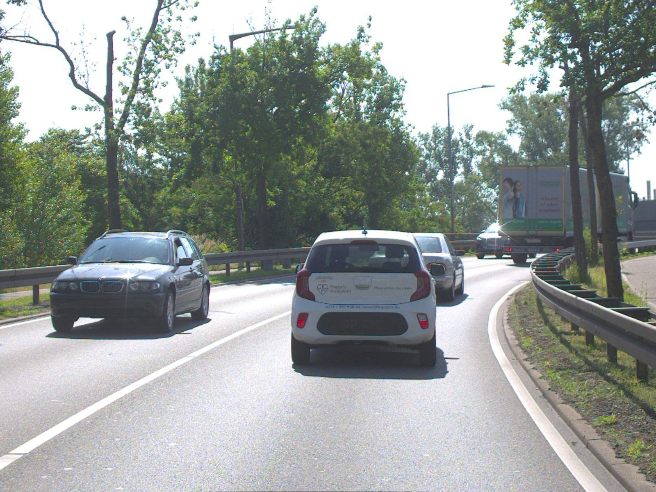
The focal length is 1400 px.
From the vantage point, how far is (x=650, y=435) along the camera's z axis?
31.1 ft

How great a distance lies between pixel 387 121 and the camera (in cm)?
6582

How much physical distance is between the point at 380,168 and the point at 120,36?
28875mm

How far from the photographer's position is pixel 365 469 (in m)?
8.78

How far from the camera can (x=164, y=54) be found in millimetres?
33323

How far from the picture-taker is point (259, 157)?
149ft

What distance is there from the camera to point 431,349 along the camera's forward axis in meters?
14.5

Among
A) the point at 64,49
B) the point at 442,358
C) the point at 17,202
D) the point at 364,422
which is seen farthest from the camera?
the point at 17,202

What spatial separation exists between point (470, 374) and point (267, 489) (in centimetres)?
667

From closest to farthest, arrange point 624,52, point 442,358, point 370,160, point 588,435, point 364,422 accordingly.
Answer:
point 588,435, point 364,422, point 442,358, point 624,52, point 370,160

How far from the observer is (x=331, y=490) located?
8253mm

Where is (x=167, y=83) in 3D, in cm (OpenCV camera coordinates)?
(-385, -385, 3350)

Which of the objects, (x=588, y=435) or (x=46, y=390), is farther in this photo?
(x=46, y=390)

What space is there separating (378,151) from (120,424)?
162 ft

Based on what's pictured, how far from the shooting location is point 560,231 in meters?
51.9

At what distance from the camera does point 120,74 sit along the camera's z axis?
33.2 metres

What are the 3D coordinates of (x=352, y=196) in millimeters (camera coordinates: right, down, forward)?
(1082, -2183, 62712)

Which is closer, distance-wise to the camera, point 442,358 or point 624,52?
point 442,358

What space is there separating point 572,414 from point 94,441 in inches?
150

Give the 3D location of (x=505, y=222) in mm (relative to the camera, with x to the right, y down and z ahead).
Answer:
(6622, -868, 52544)

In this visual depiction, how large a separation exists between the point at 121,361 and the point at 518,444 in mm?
6946

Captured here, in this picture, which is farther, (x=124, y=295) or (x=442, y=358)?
(x=124, y=295)

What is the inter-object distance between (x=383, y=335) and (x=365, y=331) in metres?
0.20
